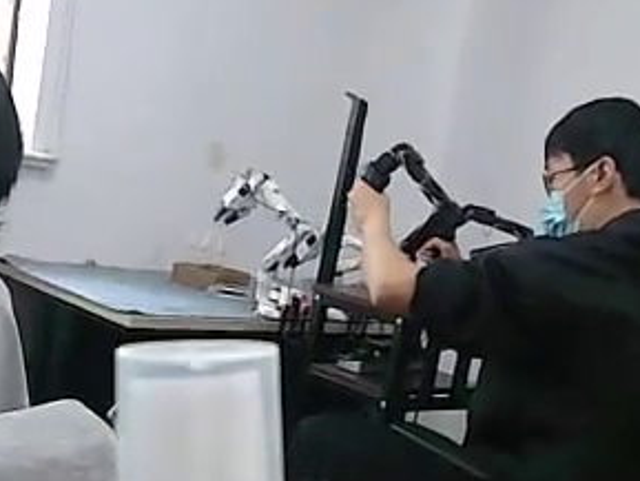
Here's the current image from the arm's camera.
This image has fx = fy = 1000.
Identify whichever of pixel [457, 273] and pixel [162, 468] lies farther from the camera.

pixel [457, 273]

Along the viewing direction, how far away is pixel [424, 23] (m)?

3.01

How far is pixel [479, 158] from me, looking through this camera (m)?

2.90

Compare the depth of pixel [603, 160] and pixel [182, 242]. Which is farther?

pixel [182, 242]

